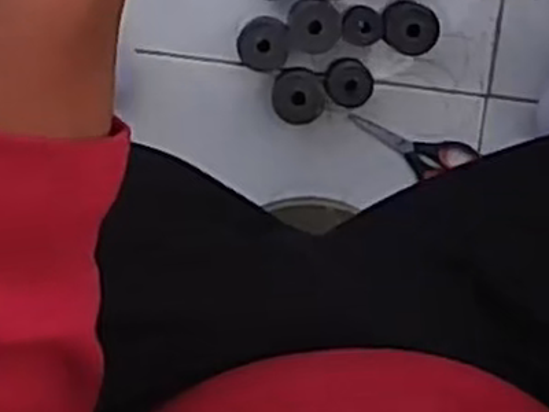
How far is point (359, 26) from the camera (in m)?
0.811
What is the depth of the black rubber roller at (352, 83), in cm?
82.8
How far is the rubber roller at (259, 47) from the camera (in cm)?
81.6
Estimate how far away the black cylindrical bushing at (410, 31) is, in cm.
82.7
